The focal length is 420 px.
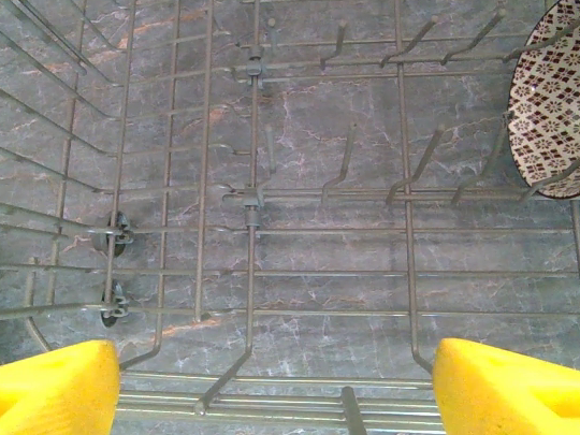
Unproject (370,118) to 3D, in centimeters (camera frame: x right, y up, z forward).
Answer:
(6.5, 8.0, 34.0)

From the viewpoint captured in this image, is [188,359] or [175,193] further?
[175,193]

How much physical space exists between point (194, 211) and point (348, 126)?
0.142m

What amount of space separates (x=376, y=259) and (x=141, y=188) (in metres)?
0.197

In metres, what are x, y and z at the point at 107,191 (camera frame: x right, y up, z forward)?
(-0.151, 0.021, 0.340)

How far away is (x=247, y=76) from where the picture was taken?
1.154 ft

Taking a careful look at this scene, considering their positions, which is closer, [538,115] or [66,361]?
[66,361]

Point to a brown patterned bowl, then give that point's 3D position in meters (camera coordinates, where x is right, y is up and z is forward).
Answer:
(565,87), at (0.185, 0.087, 0.283)

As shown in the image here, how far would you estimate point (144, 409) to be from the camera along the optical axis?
6.51 inches

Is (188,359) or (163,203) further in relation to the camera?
(163,203)

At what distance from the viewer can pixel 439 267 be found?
0.317 m

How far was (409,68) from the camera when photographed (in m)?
0.344

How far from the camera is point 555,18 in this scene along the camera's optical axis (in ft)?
0.832

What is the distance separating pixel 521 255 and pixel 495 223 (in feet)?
0.093

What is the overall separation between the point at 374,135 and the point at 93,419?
11.61 inches

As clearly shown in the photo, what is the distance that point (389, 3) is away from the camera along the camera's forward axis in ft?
1.168

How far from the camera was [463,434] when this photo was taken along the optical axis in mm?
84

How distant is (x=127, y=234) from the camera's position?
327 millimetres
